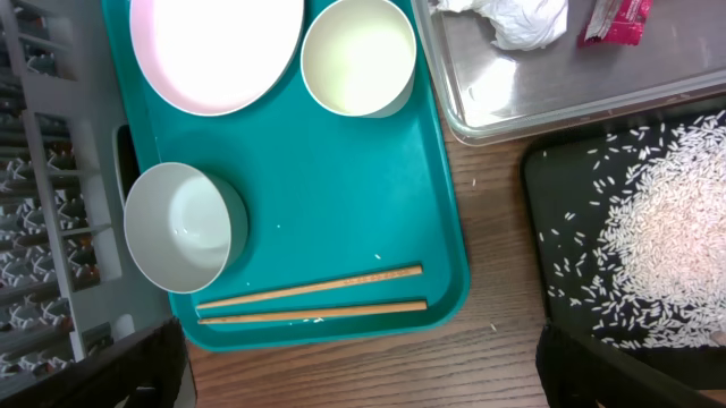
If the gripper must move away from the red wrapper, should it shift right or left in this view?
left

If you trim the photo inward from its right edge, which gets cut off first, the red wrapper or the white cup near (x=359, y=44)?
the red wrapper

